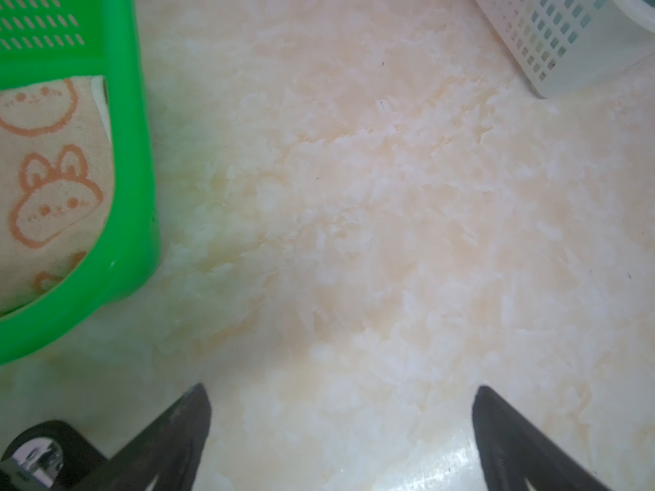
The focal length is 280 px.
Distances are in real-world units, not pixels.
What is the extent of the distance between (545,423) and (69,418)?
0.326 m

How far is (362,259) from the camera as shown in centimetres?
22.2

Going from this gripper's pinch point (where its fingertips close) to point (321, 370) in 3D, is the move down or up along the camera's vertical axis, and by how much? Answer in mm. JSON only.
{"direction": "down", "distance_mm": 33}

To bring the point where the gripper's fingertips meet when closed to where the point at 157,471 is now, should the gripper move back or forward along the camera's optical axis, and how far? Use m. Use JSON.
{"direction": "back", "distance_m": 0.023}

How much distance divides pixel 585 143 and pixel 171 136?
40.2 cm

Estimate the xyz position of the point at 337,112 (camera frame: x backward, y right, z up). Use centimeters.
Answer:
(-25.8, 0.9, 11.7)

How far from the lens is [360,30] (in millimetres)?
290

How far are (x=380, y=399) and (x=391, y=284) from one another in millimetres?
78

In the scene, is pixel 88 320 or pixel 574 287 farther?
pixel 574 287

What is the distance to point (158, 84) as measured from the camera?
25.0 centimetres

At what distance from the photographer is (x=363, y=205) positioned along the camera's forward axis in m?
0.235

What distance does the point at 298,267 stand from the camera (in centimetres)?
21.6

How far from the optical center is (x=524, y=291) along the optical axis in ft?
0.740

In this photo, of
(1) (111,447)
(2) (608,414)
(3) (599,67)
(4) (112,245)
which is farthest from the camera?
(3) (599,67)

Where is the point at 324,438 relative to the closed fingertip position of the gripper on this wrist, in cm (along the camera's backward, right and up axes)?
(-9.2, -0.5, -7.1)

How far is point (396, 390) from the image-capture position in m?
0.197

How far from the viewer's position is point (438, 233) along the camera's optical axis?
234mm

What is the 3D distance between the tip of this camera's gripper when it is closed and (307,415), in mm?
112

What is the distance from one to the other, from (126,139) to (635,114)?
1.558 feet

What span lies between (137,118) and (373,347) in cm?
19.1

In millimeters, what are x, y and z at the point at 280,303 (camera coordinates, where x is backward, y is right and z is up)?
(-208, -35, -41)

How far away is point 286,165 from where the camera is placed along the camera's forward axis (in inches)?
9.41

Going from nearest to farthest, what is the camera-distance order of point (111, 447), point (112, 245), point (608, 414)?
point (112, 245) < point (111, 447) < point (608, 414)

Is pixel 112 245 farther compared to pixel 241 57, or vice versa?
pixel 241 57

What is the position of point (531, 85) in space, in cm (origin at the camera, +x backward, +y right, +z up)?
(-29.0, 22.4, 16.4)

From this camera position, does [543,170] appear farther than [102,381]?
Yes
